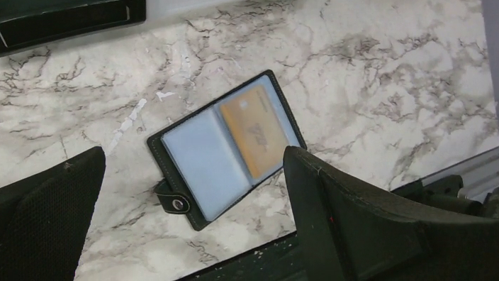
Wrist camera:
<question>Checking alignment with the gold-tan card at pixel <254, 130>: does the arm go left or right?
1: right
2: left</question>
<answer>1</answer>
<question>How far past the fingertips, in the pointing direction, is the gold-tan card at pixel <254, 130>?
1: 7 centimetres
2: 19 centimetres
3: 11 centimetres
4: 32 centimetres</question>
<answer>3</answer>
